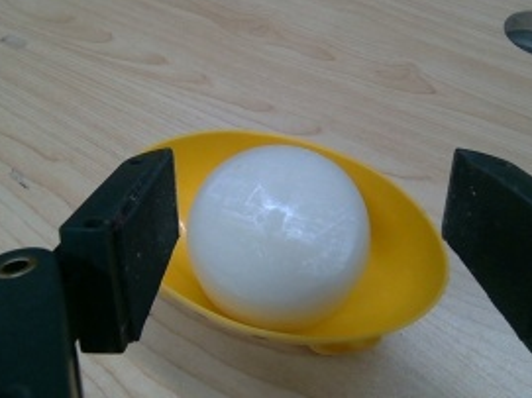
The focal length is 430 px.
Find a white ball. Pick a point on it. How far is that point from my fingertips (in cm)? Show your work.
Where the fingertips would meet: pixel (309, 195), depth ≈ 11.2 cm
White ball: pixel (277, 222), depth ≈ 14.5 cm
Ahead = object depth − fingertip depth = 14.5 − 11.2 = 3.3 cm
Right of the fingertips ≈ -0.8 cm
Down from the fingertips ≈ 1.2 cm
Distance = √(ahead² + right² + down²) = √(3.3² + (-0.8)² + 1.2²) = 3.6 cm
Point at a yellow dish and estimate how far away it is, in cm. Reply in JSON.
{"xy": [397, 293], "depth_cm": 15.2}
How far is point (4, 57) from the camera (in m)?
0.293
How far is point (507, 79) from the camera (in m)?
0.266
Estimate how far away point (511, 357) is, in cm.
17.6
